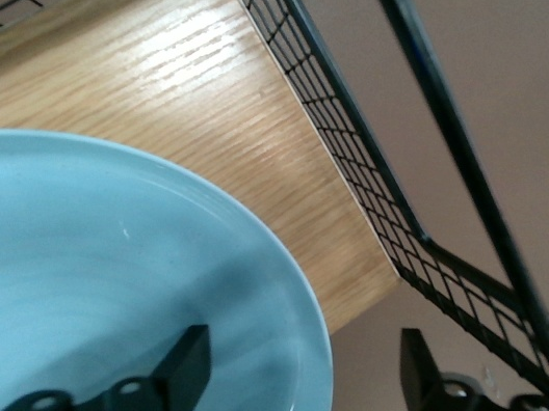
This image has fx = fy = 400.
the plate at (125, 257) lateral position vs fingertips:
0.058 m left
